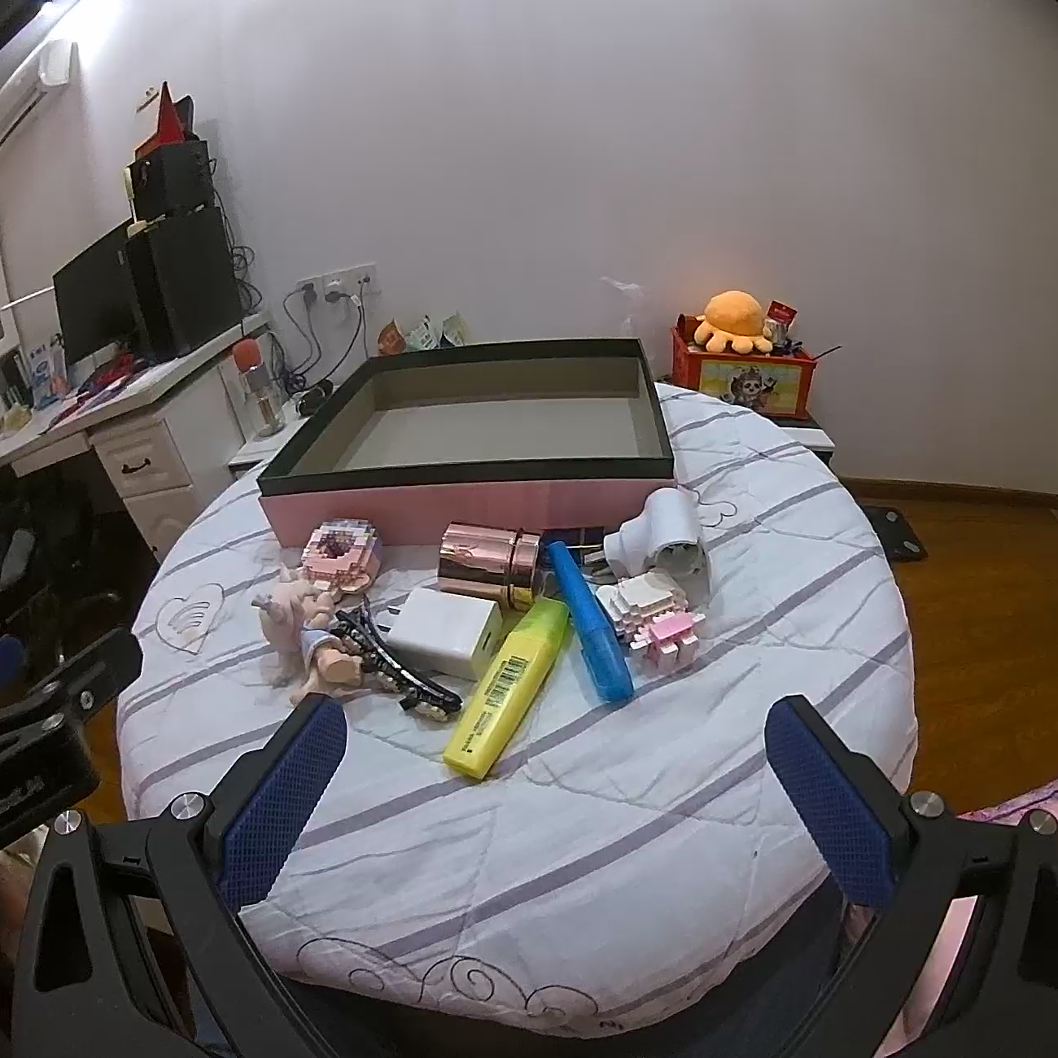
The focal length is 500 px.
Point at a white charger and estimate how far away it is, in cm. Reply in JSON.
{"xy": [446, 633], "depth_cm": 24.8}
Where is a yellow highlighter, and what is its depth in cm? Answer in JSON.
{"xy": [500, 699], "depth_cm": 22.4}
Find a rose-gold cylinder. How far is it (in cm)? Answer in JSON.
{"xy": [487, 563], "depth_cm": 26.1}
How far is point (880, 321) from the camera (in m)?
1.10
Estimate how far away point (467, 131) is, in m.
0.87
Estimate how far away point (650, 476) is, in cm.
29.1
